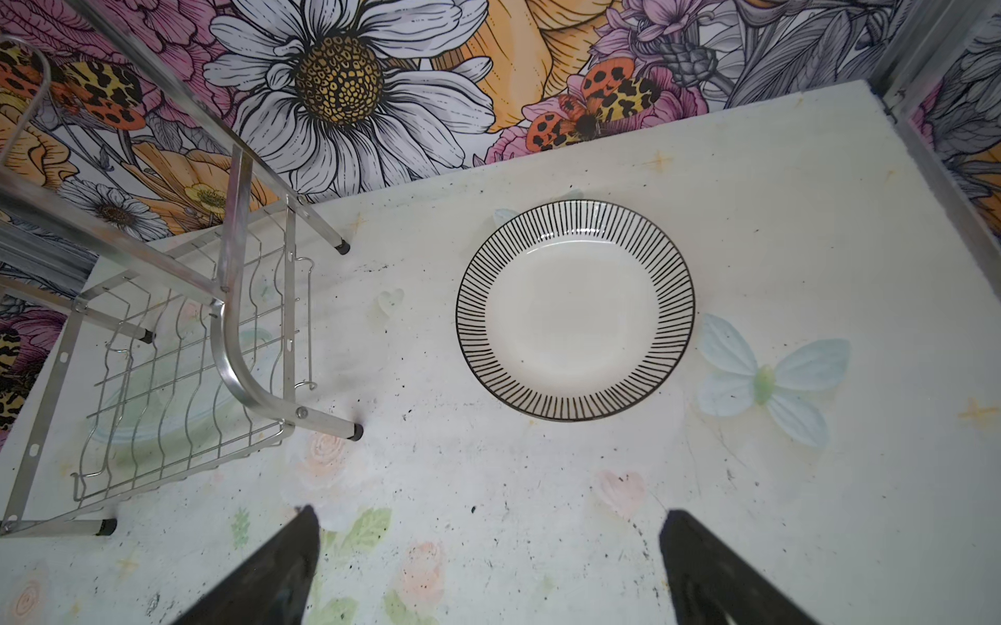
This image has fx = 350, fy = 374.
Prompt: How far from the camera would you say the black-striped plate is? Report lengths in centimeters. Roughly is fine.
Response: 34 cm.

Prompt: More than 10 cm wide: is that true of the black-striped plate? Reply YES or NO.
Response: YES.

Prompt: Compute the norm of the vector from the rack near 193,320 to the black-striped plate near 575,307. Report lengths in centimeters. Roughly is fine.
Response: 52 cm.

